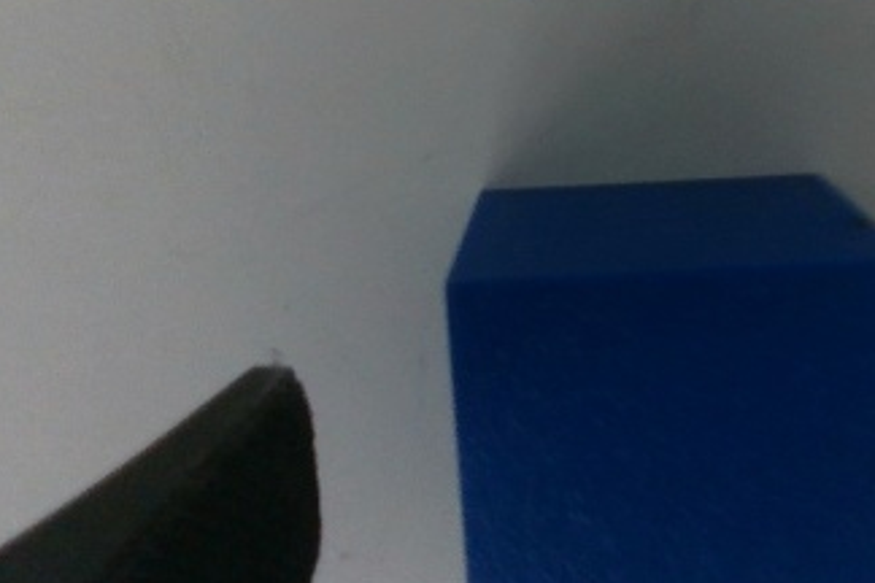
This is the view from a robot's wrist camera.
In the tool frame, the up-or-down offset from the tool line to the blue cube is one centimetre up.
